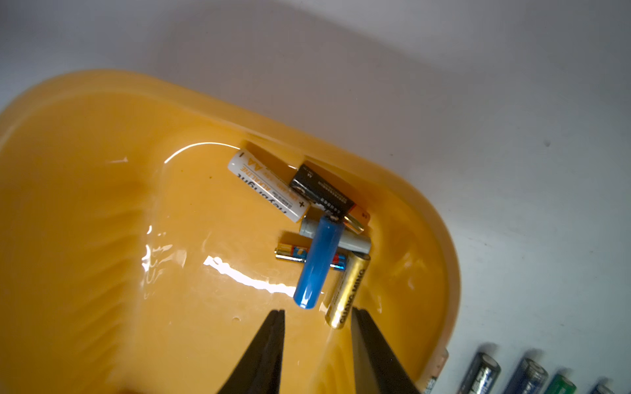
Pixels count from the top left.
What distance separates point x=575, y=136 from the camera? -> ~5.1 in
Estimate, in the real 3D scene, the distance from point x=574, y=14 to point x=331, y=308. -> ~8.0 in
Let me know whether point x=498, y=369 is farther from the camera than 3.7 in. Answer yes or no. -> yes
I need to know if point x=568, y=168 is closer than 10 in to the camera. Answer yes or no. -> yes
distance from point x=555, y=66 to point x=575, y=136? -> ~1.6 in
